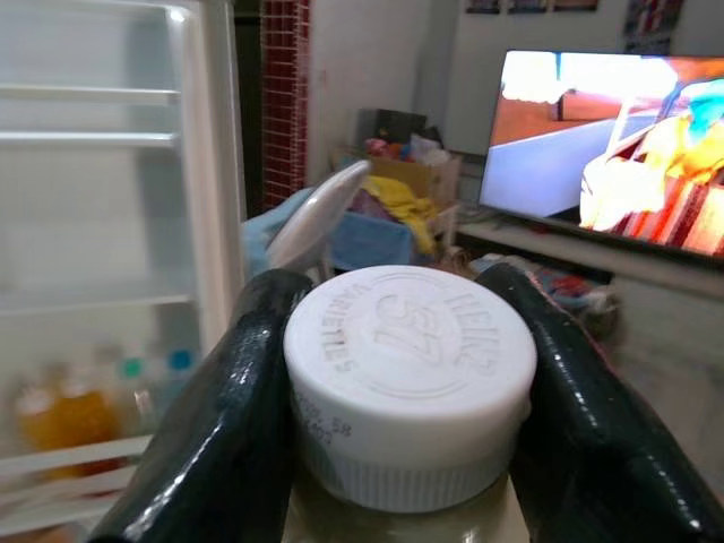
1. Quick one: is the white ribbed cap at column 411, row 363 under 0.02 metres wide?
No
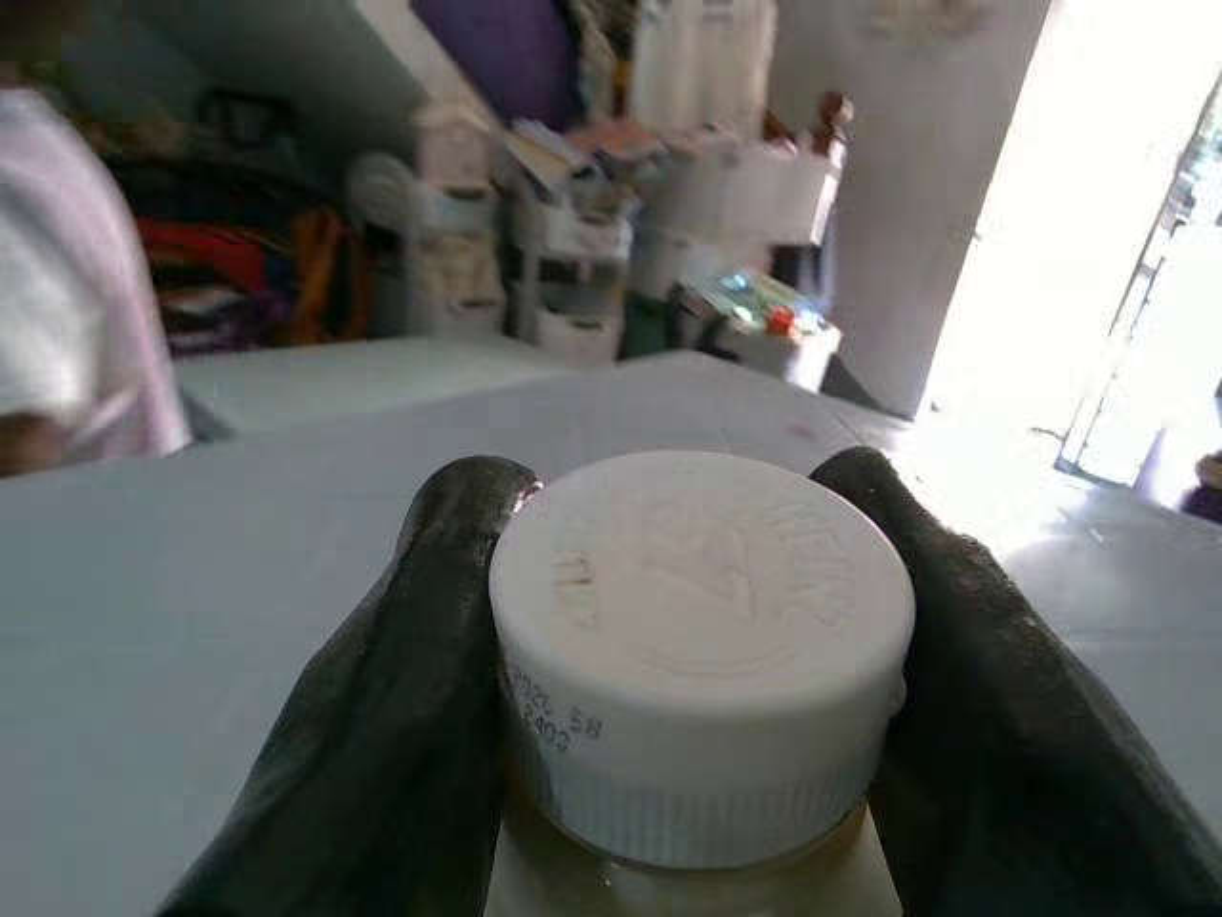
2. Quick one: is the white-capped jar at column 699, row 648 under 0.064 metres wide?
Yes
